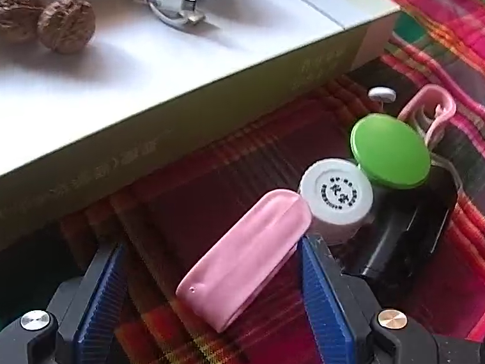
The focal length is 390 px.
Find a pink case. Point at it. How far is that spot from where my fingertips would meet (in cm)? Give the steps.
Where the fingertips would meet: pixel (212, 246), depth ~ 13.1 cm
Pink case: pixel (231, 273), depth ~ 10.7 cm
Ahead = object depth - fingertip depth = 10.7 - 13.1 = -2.4 cm
Right of the fingertips ~ 0.5 cm
Down from the fingertips ~ 0.2 cm
Straight-line distance = sqrt(ahead**2 + right**2 + down**2) = sqrt((-2.4)**2 + 0.5**2 + 0.2**2) = 2.5 cm
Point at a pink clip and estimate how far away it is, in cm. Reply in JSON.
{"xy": [434, 105], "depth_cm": 17.9}
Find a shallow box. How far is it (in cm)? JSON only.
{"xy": [15, 137], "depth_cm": 15.3}
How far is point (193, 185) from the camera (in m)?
0.15
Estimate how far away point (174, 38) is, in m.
0.21
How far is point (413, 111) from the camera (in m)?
0.17
